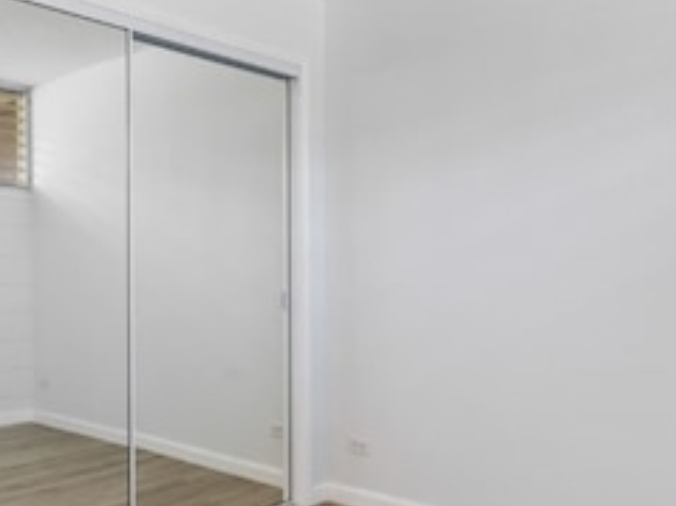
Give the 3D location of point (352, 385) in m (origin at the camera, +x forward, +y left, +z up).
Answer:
(3.74, -0.06, -0.67)

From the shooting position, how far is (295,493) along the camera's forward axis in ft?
12.2

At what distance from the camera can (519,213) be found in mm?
3173

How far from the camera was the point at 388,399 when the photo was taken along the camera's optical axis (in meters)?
3.60

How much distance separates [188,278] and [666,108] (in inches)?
91.7

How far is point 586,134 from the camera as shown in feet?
9.81

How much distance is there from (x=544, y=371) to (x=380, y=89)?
5.03 feet

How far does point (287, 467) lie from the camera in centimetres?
376

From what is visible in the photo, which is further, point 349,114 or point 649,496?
point 349,114

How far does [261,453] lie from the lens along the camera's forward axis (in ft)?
12.6

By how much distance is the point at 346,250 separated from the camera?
375 cm

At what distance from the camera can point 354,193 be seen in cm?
371

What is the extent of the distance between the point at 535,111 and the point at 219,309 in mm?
1880

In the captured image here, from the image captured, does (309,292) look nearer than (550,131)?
No

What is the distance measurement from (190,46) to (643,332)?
220cm

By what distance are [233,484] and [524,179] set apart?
2.11 meters

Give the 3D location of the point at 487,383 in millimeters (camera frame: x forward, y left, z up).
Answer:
(3268, -648, -570)

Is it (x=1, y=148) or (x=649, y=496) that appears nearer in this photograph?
(x=649, y=496)

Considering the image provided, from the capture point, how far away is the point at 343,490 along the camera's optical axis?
3.75 m

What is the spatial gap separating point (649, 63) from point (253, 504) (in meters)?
2.64

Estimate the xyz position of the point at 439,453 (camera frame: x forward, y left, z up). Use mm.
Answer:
(3413, -459, -921)
